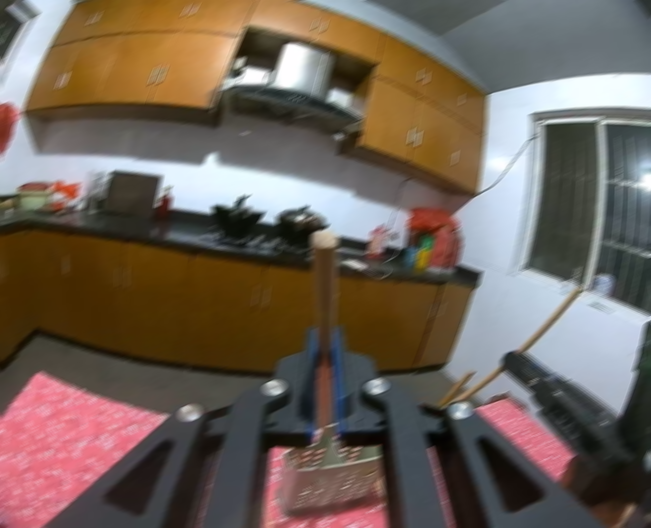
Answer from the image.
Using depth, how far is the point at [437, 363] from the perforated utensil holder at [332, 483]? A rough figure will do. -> 7 feet.
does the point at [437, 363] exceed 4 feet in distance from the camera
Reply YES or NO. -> YES.
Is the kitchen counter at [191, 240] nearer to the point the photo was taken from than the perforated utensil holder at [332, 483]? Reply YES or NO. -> NO.
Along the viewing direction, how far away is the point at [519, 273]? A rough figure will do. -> 5 feet.
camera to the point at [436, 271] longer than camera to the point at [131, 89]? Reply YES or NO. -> YES.
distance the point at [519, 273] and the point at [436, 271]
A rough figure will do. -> 2 feet.
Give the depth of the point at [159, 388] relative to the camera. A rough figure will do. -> 4 feet.
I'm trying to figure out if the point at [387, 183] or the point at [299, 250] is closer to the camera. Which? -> The point at [299, 250].
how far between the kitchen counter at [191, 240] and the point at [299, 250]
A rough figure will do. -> 2 feet.
